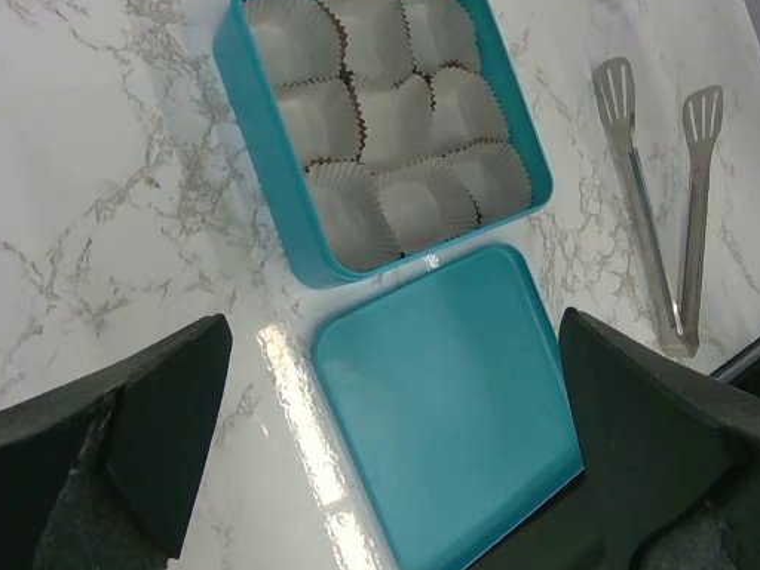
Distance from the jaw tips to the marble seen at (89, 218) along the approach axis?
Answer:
13.5 centimetres.
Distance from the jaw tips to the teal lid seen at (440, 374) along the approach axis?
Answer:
11.3 centimetres.
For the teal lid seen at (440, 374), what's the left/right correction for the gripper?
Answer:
Right: 3.2 centimetres.
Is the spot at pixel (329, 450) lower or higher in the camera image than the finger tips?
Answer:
Lower.
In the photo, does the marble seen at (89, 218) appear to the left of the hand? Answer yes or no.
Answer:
Yes.
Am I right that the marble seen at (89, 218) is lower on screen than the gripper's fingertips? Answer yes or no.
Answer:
No.
